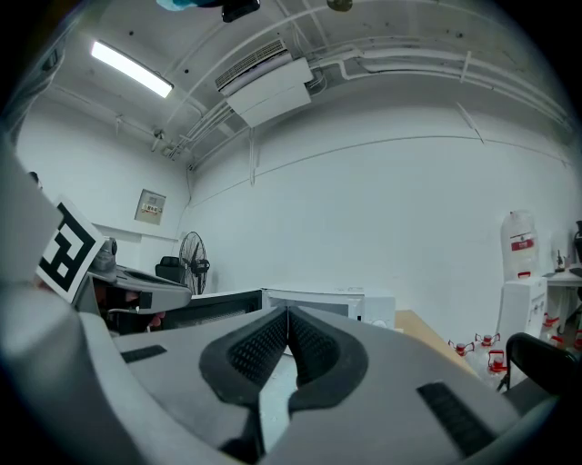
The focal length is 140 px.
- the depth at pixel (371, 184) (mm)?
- 928 millimeters.
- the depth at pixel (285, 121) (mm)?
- 1471 millimeters.
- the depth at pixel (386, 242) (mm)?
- 825 millimeters.
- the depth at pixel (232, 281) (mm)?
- 1373 millimeters.
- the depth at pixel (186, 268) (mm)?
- 1274 millimeters.
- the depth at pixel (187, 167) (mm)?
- 2076 millimeters.
